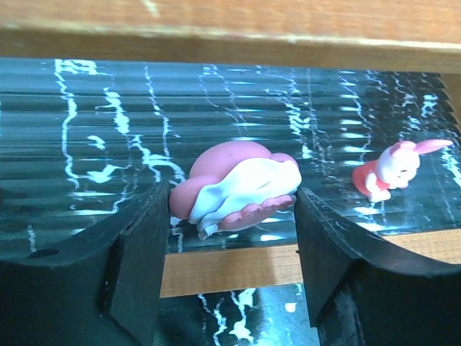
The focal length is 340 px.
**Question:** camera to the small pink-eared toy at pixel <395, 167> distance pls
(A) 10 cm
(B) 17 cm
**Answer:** B

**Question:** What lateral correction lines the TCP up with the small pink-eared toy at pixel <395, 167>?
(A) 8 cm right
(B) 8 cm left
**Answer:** A

